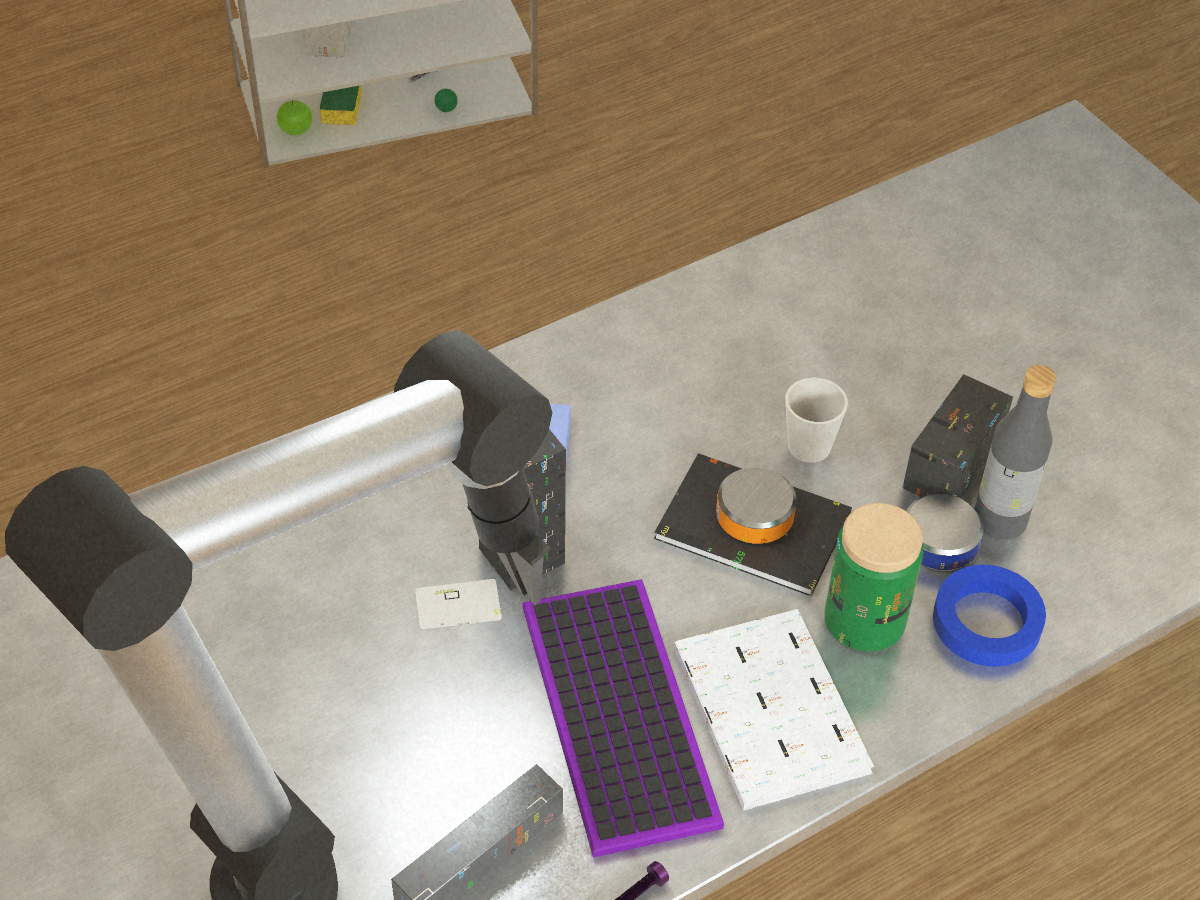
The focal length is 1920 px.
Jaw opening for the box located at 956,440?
~0.08 meters

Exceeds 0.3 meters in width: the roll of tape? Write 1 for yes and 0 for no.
0

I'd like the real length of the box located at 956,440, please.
~0.14 meters

